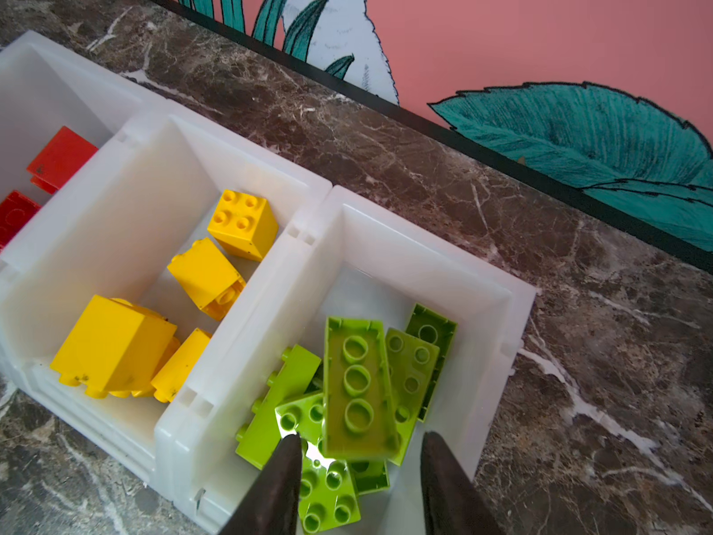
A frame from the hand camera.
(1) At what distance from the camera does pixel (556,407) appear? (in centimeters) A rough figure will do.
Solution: ~21 centimeters.
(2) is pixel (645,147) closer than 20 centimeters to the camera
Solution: No.
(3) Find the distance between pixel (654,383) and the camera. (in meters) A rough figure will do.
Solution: ~0.21 meters.
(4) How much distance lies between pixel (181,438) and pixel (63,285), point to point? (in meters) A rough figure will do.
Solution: ~0.11 meters.
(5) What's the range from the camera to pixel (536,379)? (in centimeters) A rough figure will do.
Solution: ~21 centimeters.
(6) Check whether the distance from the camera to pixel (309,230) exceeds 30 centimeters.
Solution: No.
